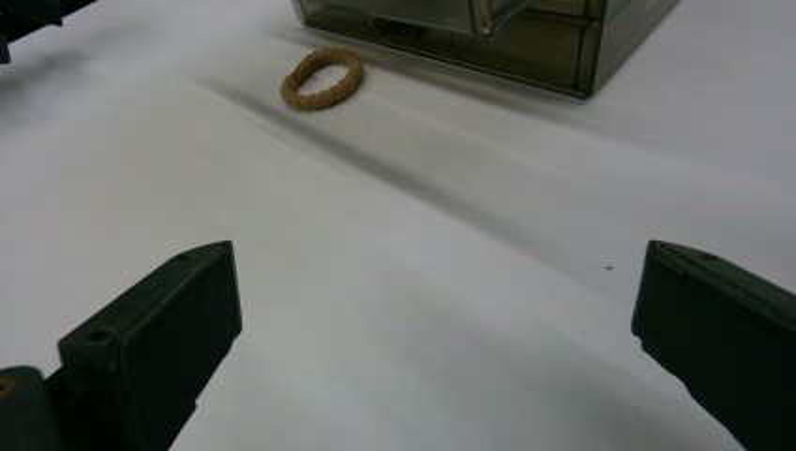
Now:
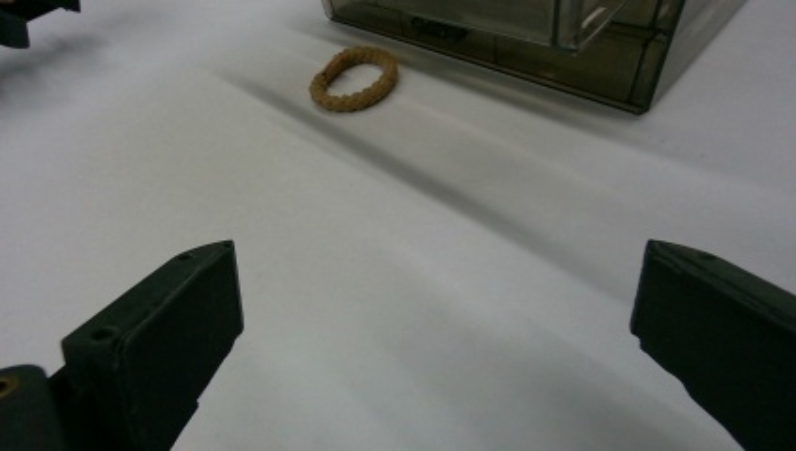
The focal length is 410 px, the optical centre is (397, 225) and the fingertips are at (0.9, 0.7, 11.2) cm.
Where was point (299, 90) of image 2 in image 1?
[271, 92]
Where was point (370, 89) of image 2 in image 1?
[336, 87]
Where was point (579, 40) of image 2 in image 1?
[495, 26]
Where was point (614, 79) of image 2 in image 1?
[560, 67]
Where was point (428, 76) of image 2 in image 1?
[392, 72]
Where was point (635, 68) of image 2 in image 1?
[576, 55]
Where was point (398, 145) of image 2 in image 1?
[362, 138]
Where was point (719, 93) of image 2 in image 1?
[660, 76]
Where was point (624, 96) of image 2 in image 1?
[570, 83]
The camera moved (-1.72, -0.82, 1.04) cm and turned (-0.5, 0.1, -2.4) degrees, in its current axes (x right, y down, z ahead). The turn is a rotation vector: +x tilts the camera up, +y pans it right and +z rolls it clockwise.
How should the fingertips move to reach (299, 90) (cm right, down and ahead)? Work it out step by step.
Same point in image 1: (271, 92)
Lens distortion: small
With the camera's turn undone = (271, 92) rotated by (0.5, -0.1, 2.4) degrees = (276, 83)
Disparity in x = 276 - 299 = -23 px
Pixels from centre = 276 - 397 = -121 px
Depth = (focal length · move right - pixels from centre · move ahead) / disparity = (410 · (-1.72) - (-121) · 1.04) / (-23) = (-705.2 - (-125.84)) / (-23) = -579.36 / (-23) = 25.2 cm
Right of the camera = (x - centre x) · depth / focal length = (299 - 397) · 25.2 / 410 = -6.0 cm
Down from the camera = (y - centre y) · depth / focal length = (90 - 225) · 25.2 / 410 = -8.3 cm
From the fingertips = (right, down, depth) - fingertips = (-6.0, -8.3, 25.2) - (0.9, 0.7, 11.2) = (-6.9, -9.0, 14.0) cm
If I closed now, would that point be between the fingertips? no
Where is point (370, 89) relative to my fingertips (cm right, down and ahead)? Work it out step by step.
Same point in image 1: (336, 87)
Lens distortion: small
With the camera's turn undone = (336, 87) rotated by (0.5, -0.1, 2.4) degrees = (341, 81)
Disparity in x = 341 - 370 = -29 px
Pixels from centre = 341 - 397 = -56 px
Depth = (focal length · move right - pixels from centre · move ahead) / disparity = (410 · (-1.72) - (-56) · 1.04) / (-29) = (-705.2 - (-58.24)) / (-29) = -646.96 / (-29) = 22.3 cm
Right of the camera = (x - centre x) · depth / focal length = (370 - 397) · 22.3 / 410 = -1.5 cm
Down from the camera = (y - centre y) · depth / focal length = (89 - 225) · 22.3 / 410 = -7.4 cm
From the fingertips = (right, down, depth) - fingertips = (-1.5, -7.4, 22.3) - (0.9, 0.7, 11.2) = (-2.4, -8.1, 11.1) cm
If I closed now, would that point be between the fingertips? no
